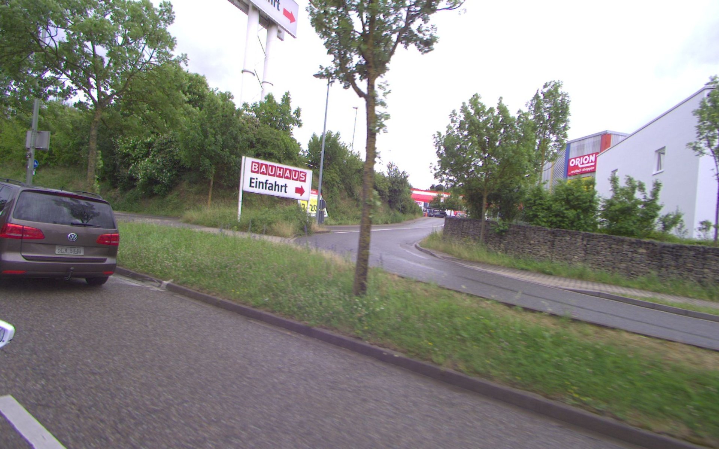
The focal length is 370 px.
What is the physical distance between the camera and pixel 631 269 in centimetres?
1179

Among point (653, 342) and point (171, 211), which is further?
point (171, 211)

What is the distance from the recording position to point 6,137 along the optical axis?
130 ft

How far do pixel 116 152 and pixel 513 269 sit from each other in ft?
96.5

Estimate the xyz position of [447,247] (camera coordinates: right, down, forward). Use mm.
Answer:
(3645, 544, 15567)

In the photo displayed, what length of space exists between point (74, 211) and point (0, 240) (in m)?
1.01

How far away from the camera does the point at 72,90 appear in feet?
41.6

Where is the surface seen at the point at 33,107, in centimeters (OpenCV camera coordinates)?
(-1460, -545, 1648)

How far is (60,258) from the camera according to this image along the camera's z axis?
17.1 feet

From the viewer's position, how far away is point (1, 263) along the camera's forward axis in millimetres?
4915

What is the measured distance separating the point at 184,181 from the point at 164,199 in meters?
1.89

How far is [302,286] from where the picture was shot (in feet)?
22.0

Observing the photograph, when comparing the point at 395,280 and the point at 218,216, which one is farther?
the point at 218,216

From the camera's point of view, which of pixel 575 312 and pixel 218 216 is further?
pixel 218 216

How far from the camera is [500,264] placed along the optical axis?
1279cm

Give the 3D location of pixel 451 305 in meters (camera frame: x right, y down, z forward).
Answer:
(1.39, 1.05, 5.67)

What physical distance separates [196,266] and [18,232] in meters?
3.08

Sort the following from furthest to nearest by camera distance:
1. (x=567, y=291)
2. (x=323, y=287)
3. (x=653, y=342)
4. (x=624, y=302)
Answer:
1. (x=567, y=291)
2. (x=624, y=302)
3. (x=323, y=287)
4. (x=653, y=342)

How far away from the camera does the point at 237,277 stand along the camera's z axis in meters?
7.01

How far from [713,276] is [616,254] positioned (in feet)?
7.78

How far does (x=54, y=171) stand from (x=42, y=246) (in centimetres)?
3983

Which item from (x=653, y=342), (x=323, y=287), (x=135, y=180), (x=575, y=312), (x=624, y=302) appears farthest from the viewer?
(x=135, y=180)

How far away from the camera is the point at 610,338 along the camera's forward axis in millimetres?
4565
